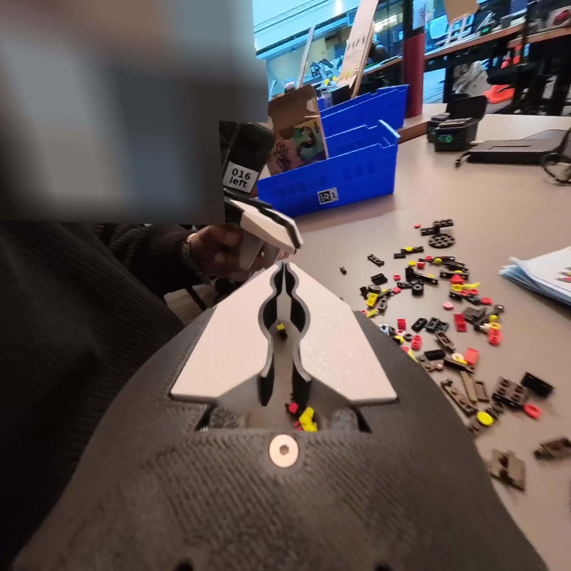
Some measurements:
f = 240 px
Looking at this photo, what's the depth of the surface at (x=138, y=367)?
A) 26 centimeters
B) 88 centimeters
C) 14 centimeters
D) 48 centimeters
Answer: A
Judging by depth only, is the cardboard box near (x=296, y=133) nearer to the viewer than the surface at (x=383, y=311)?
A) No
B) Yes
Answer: A
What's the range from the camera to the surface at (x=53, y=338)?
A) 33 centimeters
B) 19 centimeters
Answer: B
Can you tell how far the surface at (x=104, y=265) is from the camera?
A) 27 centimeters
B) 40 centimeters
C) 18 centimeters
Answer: A
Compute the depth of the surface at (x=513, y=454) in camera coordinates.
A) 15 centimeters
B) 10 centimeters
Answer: A
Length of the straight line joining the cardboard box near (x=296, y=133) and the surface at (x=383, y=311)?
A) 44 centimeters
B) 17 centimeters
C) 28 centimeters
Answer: A
